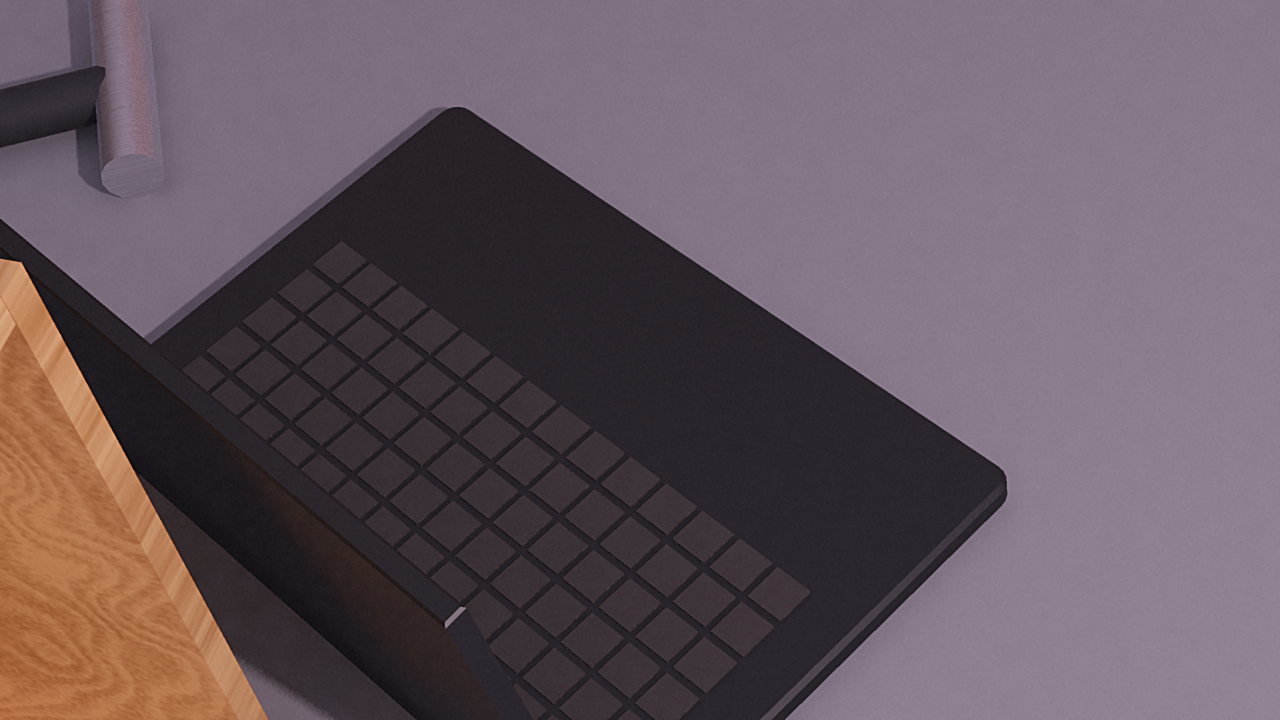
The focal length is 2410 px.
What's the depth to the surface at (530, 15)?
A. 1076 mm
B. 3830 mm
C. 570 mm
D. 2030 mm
A.
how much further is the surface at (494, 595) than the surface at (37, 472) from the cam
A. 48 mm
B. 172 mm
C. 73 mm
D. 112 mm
B.
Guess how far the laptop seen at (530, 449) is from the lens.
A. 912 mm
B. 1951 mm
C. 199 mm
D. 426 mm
A.
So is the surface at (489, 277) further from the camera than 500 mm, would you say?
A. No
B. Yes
B.
